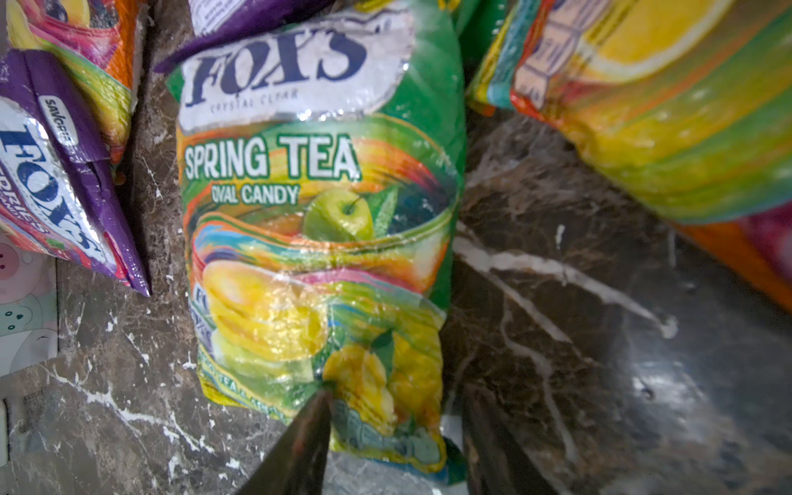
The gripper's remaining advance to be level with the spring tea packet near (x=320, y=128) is 0.02m.
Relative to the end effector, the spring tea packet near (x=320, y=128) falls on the left.
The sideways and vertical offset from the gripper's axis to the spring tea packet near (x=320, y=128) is 0.02m left and 0.08m up.
